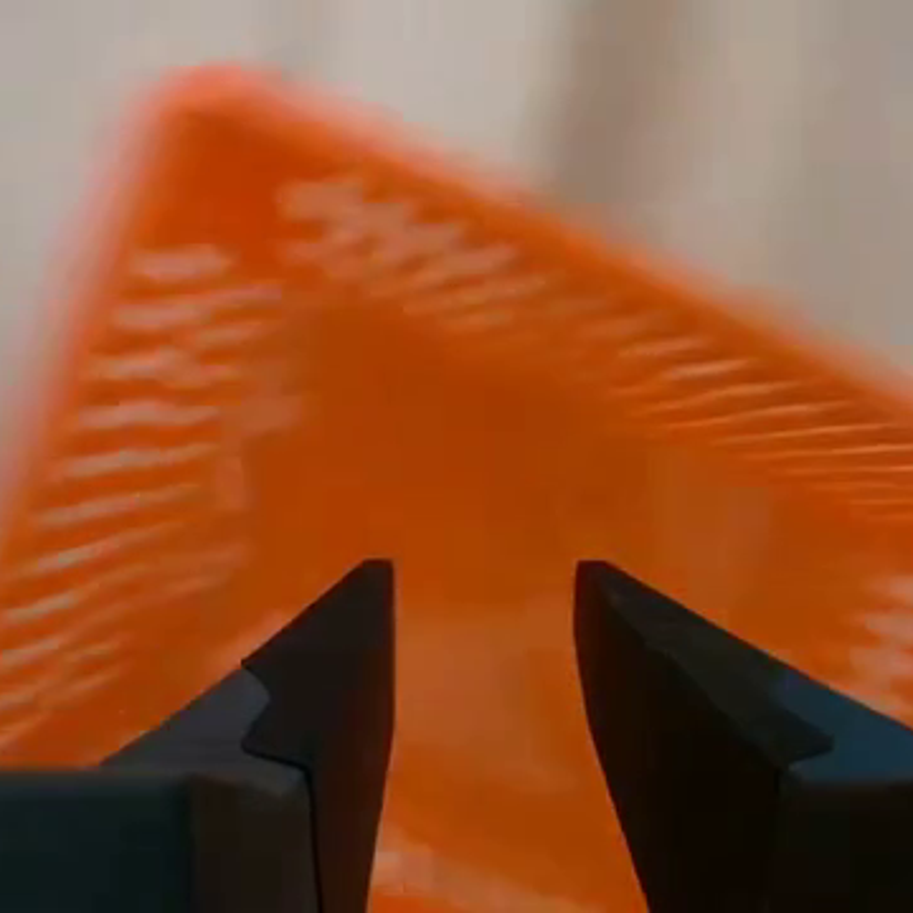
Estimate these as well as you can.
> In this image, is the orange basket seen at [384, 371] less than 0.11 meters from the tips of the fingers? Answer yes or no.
yes
